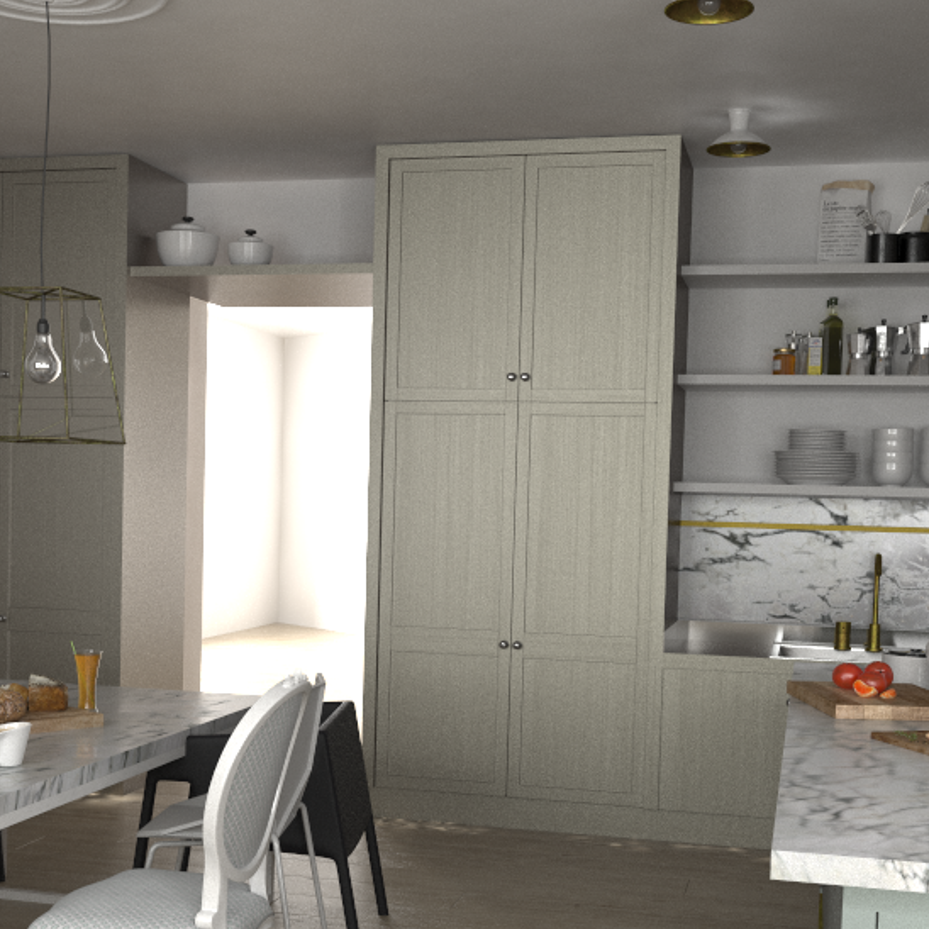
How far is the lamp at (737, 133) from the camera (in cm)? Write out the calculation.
Edges: (706, 149), (770, 150)
Actual size ≈ 19.7 cm
Size in the image = √((770 − 706)² + (150 − 149)²) = 64 px
Focal length ≈ 1500 px
Depth = focal length × actual size / size in the image = 1500 × 19.7 / 64 = 461.7 cm
